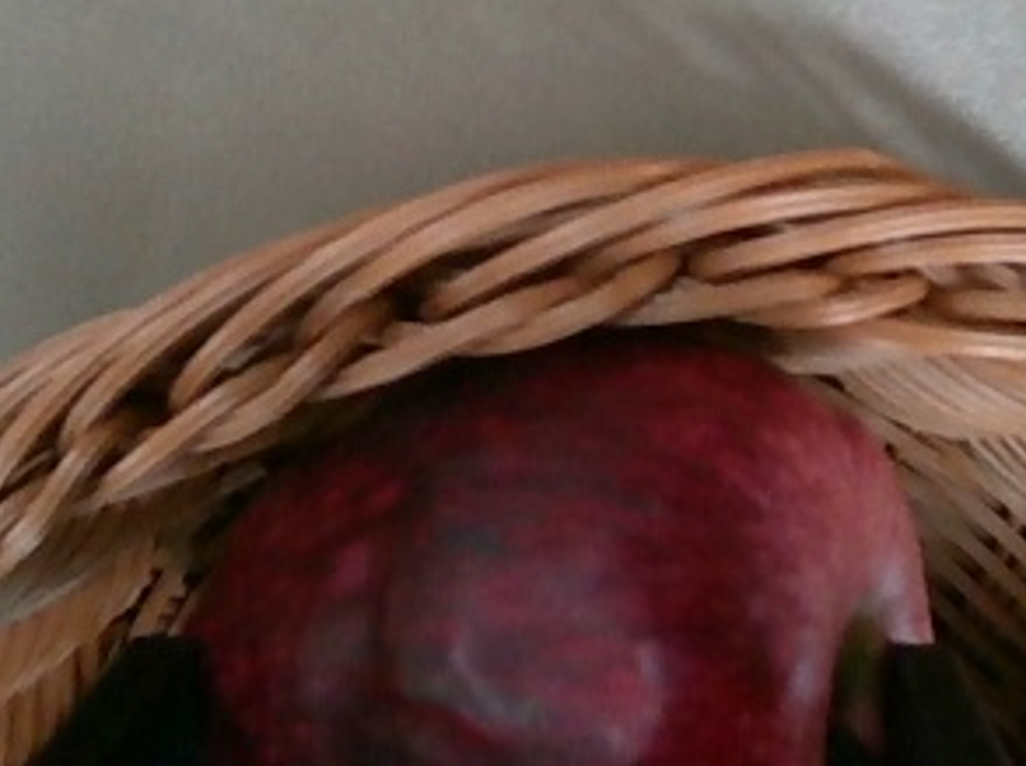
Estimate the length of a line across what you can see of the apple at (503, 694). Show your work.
Physical size: about 6.4 cm
Opposite edges: (215, 694), (831, 694)
Apparent size = 831 - 215 = 616 px
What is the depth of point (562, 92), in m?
0.190
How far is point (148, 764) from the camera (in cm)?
13.6
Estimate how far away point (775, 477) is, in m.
0.140
